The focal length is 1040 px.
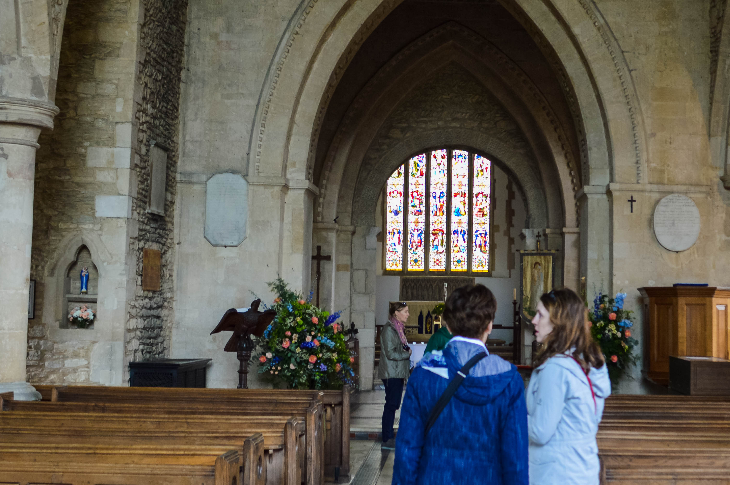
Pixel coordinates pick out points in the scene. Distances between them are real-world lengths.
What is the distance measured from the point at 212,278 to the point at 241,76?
222cm

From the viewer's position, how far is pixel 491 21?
15.0 metres

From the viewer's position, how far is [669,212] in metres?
11.0

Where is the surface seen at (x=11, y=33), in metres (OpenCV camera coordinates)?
(-2.45, -1.47, 7.55)

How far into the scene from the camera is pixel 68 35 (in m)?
9.84

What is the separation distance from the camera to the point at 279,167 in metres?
11.4

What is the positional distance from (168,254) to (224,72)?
2.09 metres

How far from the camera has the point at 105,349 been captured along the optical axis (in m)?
9.61

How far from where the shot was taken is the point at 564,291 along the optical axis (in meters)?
3.43

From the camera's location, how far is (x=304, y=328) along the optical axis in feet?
33.7

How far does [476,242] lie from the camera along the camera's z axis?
21.6 meters

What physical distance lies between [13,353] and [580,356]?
5260mm

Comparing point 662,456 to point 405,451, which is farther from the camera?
point 662,456

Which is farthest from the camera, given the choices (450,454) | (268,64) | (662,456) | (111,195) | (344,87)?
(344,87)

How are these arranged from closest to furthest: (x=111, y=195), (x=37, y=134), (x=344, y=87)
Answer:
(x=37, y=134) → (x=111, y=195) → (x=344, y=87)

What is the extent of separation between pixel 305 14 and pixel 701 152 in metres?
4.61

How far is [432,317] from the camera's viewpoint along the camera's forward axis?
19.5 m

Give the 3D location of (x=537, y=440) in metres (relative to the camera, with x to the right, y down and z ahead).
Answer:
(0.54, 0.62, 3.25)

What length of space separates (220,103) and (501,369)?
9.00m

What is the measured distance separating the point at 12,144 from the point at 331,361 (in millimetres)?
3867

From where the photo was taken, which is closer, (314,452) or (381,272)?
(314,452)

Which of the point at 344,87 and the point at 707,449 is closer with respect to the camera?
the point at 707,449

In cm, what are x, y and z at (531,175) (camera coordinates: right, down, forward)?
(267, -108, 1651)
